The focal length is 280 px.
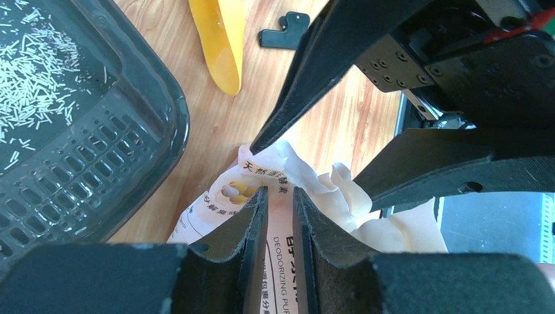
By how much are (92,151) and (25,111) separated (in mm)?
97

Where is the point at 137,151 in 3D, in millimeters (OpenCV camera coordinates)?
(-107, -6, 209)

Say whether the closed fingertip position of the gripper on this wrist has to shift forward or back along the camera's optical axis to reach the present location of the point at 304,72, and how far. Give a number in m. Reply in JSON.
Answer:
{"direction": "back", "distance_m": 0.030}

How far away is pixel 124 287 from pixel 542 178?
0.133 meters

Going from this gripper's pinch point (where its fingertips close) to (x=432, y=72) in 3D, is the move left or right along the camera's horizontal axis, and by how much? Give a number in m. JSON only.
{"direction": "right", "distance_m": 0.067}

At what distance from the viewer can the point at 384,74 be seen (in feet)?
0.504

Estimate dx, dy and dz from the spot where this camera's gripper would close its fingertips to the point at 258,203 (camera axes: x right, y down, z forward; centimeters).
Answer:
(-0.8, 0.0, -3.4)

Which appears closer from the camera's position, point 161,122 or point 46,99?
point 161,122

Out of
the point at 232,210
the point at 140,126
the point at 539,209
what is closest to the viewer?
the point at 232,210

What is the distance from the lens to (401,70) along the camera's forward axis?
13.8 cm

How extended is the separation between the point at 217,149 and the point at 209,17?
14.5 centimetres

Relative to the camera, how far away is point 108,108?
20.6 cm

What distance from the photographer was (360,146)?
0.407 metres

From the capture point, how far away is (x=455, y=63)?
0.108 metres

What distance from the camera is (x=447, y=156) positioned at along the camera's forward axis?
0.424 ft

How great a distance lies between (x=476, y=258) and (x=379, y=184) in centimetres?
12.6

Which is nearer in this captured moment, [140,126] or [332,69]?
[332,69]

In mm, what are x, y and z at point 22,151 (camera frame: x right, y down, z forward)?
(-216, -7, 233)

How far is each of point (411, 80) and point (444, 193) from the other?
57 mm

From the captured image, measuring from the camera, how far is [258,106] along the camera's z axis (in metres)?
0.341

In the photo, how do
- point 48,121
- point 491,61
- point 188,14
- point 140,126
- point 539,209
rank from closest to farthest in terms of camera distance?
point 491,61 → point 140,126 → point 48,121 → point 188,14 → point 539,209

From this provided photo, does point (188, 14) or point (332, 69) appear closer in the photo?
point (332, 69)

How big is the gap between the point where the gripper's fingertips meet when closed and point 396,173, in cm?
6.3

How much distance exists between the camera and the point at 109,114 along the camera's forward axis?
0.675 ft

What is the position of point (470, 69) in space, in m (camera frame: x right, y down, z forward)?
(0.070, -0.034, 0.104)

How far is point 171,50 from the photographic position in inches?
11.84

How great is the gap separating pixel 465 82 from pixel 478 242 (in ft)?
1.679
